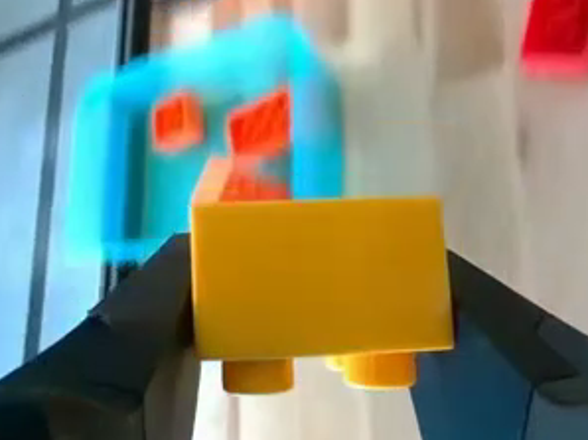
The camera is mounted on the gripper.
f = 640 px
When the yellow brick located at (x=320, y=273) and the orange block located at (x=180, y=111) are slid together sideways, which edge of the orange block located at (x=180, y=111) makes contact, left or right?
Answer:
right
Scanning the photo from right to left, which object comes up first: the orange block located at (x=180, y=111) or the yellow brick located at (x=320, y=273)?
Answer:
the yellow brick
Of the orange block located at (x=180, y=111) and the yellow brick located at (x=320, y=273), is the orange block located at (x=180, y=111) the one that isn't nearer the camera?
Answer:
yes
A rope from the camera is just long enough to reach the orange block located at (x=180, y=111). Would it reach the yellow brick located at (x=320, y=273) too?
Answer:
yes
